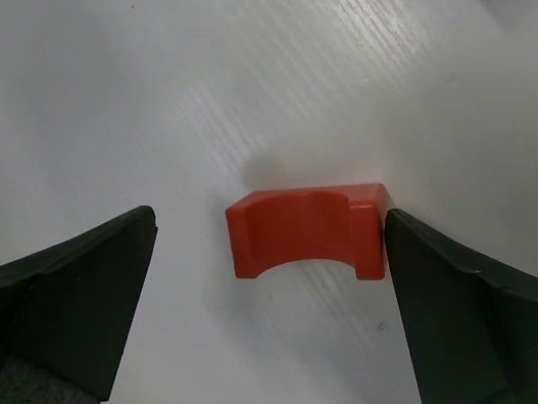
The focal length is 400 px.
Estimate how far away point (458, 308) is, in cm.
8.6
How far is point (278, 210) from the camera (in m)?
0.161
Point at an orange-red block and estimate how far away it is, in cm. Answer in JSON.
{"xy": [332, 223], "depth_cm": 15.7}
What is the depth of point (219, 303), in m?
0.200
